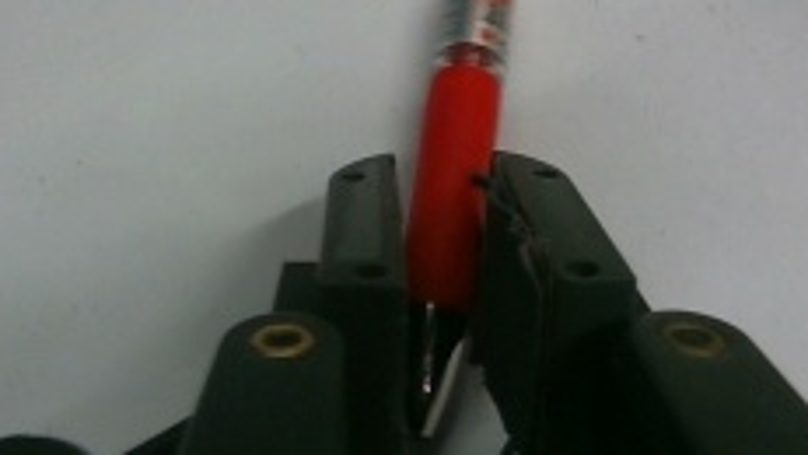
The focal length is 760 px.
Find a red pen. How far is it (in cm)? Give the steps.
Location: (459, 117)
Edges: (427, 94), (499, 106)
Size in pixels = sqrt((499 - 427)^2 + (106 - 94)^2) = 73 px
Actual size ≈ 1.0 cm
Distance from the camera = focal length * actual size / size in pixels = 760 * 1.0 / 73 = 10.4 cm
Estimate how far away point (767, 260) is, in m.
0.117
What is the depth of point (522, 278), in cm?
8.0
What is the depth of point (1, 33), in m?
0.138
